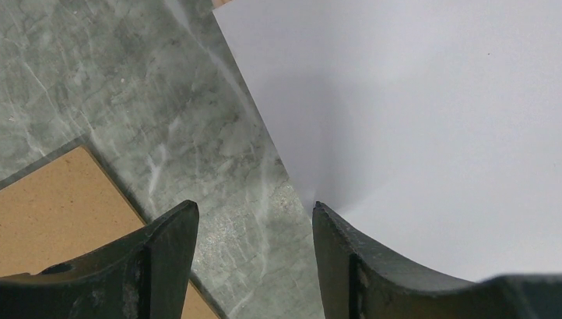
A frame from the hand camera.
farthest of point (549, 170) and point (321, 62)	Point (549, 170)
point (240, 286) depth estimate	18.9 cm
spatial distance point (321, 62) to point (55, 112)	11.9 cm
